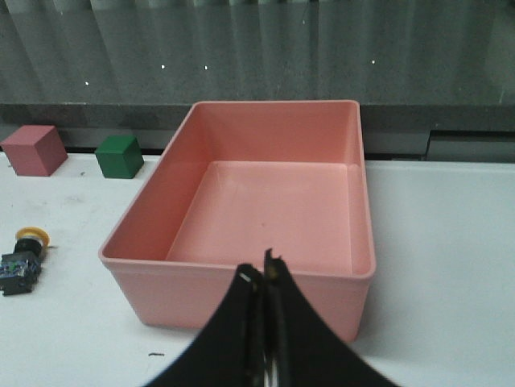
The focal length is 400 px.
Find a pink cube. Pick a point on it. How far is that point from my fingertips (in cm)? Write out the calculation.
Where the fingertips would meet: pixel (265, 293), depth ≈ 11.7 cm
Pink cube: pixel (35, 149), depth ≈ 62.2 cm
Ahead = object depth − fingertip depth = 62.2 − 11.7 = 50.5 cm
Right of the fingertips ≈ -34.5 cm
Down from the fingertips ≈ -8.6 cm
Straight-line distance = √(ahead² + right² + down²) = √(50.5² + (-34.5)² + (-8.6)²) = 61.8 cm
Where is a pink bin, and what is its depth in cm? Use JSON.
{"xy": [251, 177], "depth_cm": 59.8}
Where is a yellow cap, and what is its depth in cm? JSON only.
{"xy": [27, 231], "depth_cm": 49.5}
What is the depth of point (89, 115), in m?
0.65
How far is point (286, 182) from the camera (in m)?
0.58
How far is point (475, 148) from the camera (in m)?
0.59
